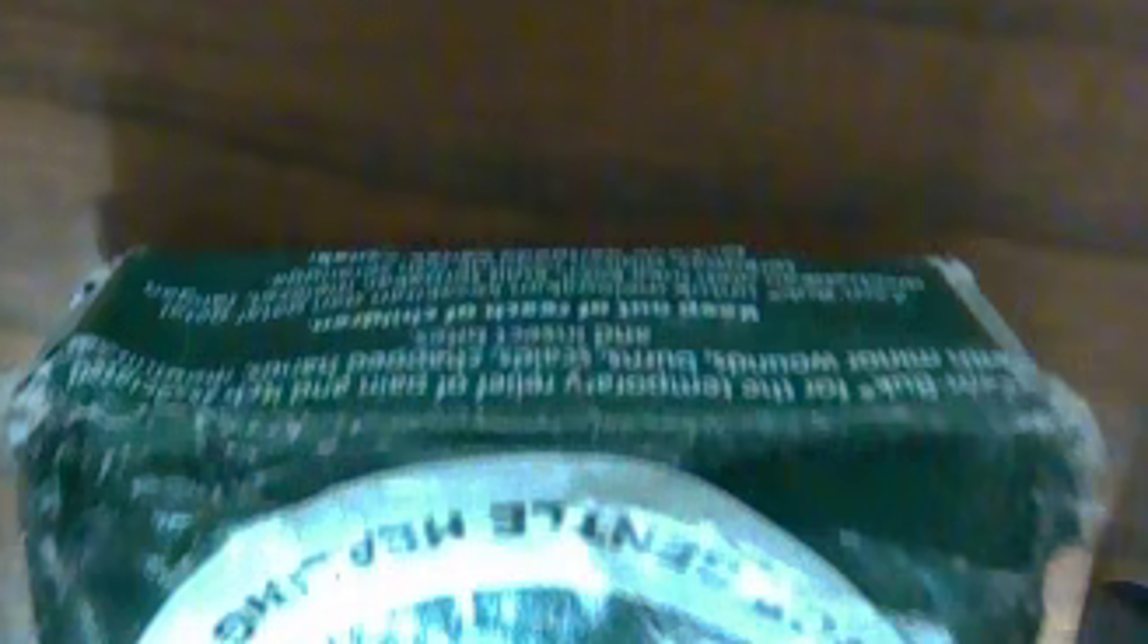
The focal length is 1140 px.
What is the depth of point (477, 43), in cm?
7.9
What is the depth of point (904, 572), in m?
0.064
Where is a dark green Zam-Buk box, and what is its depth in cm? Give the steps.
Position in the image: (540, 540)
Opposite edges: (36, 593), (1041, 593)
Span in the image = 1041 - 36 = 1005 px
Real span ~ 5.9 cm
Depth = focal length * real span / span in the image = 1140 * 5.9 / 1005 = 6.7 cm
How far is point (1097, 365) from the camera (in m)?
0.088
